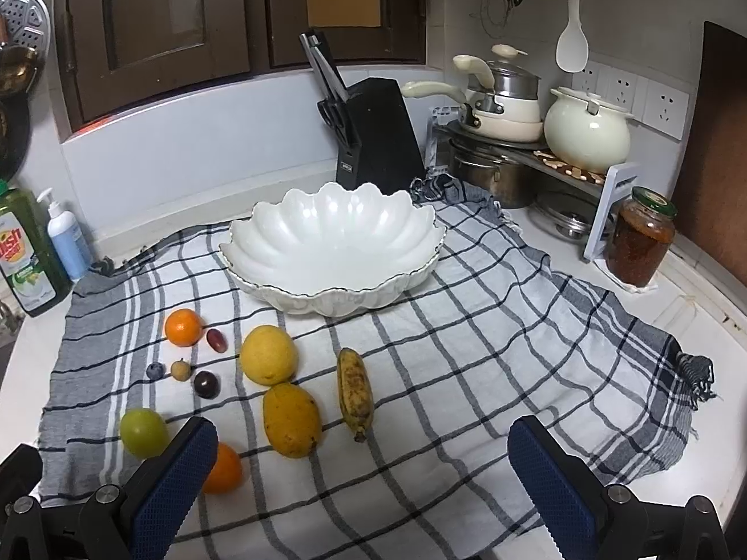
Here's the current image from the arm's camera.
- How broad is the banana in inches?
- 1.2 in
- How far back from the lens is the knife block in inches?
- 21.8 in
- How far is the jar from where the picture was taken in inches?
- 15.7 in
